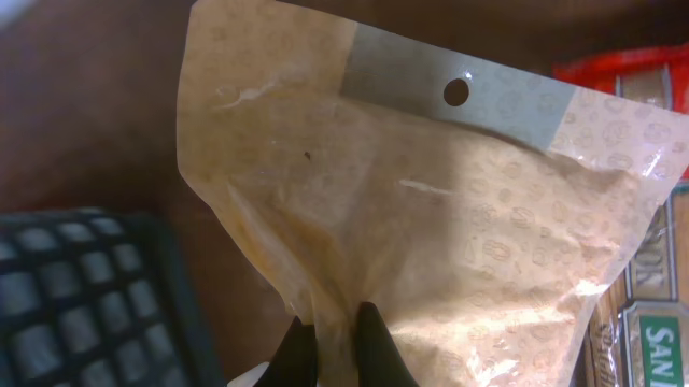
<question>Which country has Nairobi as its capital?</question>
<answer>Nairobi is the capital of Kenya.</answer>
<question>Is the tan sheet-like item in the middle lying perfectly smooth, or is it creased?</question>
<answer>It is creased and bunched up near the gripper.</answer>
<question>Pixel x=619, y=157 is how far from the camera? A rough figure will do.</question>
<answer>6 in</answer>
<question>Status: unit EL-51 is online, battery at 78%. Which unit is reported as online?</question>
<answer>EL-51</answer>
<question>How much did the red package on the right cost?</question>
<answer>The photo doesn't show a price, so I can't tell.</answer>
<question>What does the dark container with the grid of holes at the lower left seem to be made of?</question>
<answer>Probably plastic</answer>
